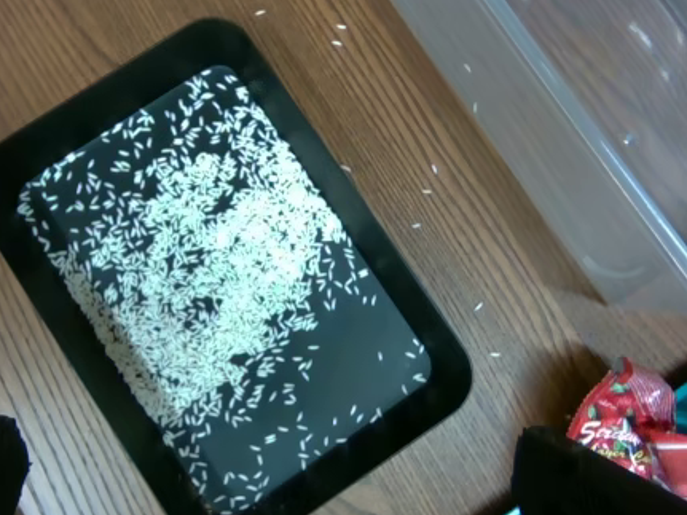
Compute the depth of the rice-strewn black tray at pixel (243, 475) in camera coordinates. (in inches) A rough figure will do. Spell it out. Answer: twelve inches
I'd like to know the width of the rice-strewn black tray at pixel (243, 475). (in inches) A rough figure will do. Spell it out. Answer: eight inches
